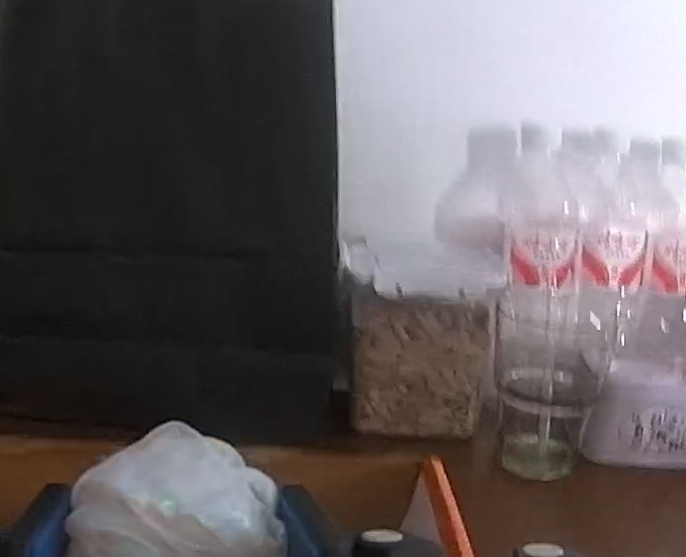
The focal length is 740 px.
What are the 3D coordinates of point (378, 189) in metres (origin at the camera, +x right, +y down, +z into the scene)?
(0.030, -0.073, 0.611)

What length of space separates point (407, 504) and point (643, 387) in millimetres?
241

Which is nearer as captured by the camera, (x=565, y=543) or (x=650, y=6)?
(x=565, y=543)

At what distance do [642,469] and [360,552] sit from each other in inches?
18.45

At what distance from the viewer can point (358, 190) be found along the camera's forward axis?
24.05 inches

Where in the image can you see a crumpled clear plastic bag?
(174, 545)

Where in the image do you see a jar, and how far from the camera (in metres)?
(419,366), 0.523 metres

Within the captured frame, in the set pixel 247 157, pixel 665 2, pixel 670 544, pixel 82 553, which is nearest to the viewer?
pixel 82 553

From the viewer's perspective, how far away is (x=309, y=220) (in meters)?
0.495

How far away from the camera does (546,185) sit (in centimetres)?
57.5

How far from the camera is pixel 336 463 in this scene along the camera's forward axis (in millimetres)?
345

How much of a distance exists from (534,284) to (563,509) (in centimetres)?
17.4

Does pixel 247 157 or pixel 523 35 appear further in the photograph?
pixel 523 35

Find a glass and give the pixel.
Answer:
(538,425)

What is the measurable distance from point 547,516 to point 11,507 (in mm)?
317

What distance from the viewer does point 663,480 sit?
485 mm

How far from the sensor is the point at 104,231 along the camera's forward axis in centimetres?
50.8

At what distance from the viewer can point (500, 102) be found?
0.591m

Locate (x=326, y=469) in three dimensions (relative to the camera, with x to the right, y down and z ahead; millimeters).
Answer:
(-6, 90, 345)

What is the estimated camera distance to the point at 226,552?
0.394 feet
